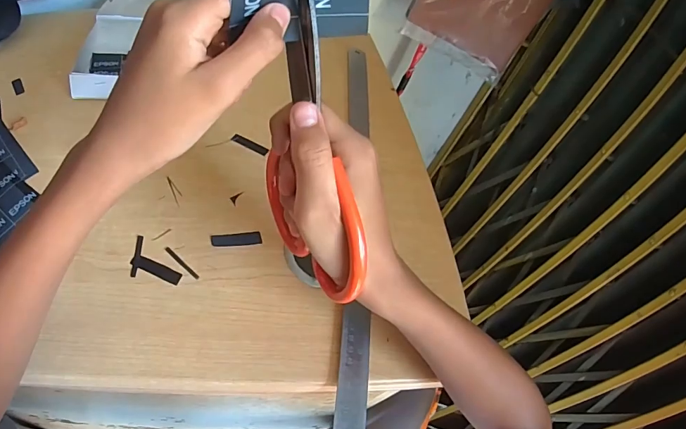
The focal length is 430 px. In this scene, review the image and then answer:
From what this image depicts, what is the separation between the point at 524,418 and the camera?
12.53 inches

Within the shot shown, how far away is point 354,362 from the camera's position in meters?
0.34

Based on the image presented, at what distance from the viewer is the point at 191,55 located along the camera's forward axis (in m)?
0.18

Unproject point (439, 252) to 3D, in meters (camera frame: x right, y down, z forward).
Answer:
(0.100, 0.036, 0.438)

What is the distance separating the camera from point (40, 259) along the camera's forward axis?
194mm

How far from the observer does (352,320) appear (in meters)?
0.35

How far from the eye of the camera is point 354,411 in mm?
309

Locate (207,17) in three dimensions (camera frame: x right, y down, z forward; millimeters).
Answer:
(-58, -95, 182)

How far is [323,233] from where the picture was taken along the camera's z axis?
239 millimetres

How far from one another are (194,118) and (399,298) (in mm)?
168

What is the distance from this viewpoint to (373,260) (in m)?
0.26

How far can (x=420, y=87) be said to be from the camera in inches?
34.76

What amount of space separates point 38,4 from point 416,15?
61.8 centimetres

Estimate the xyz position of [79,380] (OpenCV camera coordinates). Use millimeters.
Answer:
(-194, 119, 259)

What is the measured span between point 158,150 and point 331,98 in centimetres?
35.8
